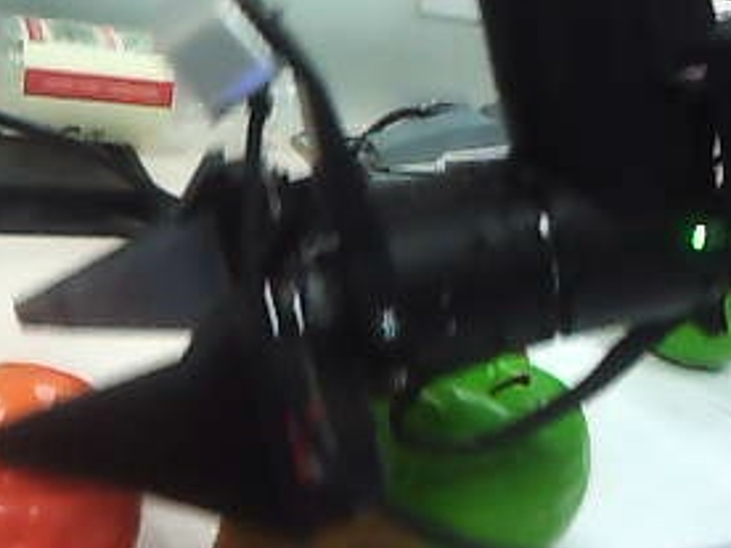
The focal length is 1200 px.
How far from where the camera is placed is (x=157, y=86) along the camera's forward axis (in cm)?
62.9

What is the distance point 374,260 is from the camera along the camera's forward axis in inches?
12.51

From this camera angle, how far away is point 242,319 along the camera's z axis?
28.7 centimetres

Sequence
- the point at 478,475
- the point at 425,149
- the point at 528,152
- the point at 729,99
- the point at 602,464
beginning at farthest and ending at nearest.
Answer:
the point at 425,149, the point at 602,464, the point at 478,475, the point at 528,152, the point at 729,99

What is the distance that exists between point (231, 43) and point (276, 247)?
67 millimetres

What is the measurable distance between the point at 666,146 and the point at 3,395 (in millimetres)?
187

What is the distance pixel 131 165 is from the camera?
62.8 cm

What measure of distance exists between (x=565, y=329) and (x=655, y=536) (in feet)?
0.586

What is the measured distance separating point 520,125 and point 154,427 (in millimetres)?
130

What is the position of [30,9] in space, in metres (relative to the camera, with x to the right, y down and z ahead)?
(-0.185, -0.146, 0.642)

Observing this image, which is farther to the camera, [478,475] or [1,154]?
[1,154]

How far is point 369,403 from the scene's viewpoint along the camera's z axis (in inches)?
11.49

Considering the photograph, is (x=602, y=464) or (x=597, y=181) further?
(x=602, y=464)

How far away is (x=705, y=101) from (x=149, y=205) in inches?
13.24

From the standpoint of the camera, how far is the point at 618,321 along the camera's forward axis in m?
0.341

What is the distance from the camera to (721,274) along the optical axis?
0.334 metres

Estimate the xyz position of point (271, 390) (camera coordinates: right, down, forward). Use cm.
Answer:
(-2.2, 2.8, 28.8)

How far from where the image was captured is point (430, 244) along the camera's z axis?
0.323 meters

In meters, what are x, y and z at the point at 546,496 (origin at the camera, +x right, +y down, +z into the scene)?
(0.057, 0.071, 0.400)

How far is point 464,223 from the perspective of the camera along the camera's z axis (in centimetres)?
32.7

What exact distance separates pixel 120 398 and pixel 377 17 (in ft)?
1.571

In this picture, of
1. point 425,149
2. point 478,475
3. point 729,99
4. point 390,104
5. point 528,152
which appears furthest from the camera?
point 390,104

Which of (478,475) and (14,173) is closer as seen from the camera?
(478,475)
